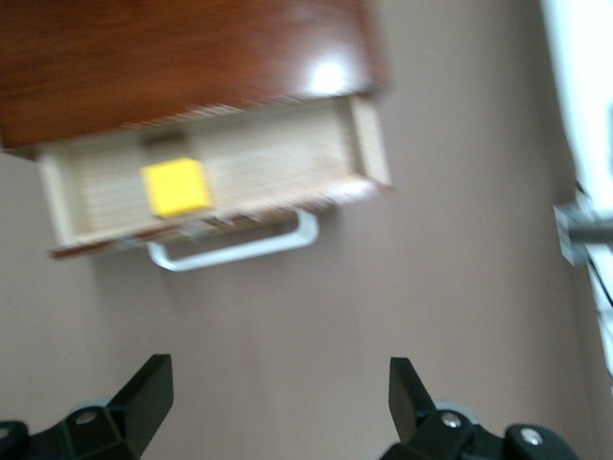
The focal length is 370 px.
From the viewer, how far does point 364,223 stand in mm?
553

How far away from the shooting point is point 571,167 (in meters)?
0.580

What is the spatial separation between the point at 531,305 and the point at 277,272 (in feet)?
1.304

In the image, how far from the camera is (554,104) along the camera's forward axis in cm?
57.9

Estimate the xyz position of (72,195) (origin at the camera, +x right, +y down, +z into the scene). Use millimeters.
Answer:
(-247, -38, 383)

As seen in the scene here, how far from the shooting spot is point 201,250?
53.0cm

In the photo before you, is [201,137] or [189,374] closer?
[201,137]

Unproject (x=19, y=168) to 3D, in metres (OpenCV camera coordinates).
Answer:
(-0.403, -0.088, 0.512)

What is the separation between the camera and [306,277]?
21.44 inches

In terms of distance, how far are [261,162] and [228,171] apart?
39 millimetres

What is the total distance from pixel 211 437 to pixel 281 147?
423mm

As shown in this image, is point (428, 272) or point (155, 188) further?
point (428, 272)

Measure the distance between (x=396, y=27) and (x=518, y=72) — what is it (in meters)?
0.206

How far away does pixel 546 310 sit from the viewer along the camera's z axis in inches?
22.65

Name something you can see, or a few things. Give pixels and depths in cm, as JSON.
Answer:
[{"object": "U-shaped handle", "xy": [239, 251], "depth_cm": 39.6}, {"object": "block", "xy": [177, 187], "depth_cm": 36.8}]

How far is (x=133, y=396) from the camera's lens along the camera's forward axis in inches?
4.64

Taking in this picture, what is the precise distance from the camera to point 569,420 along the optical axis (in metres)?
0.577
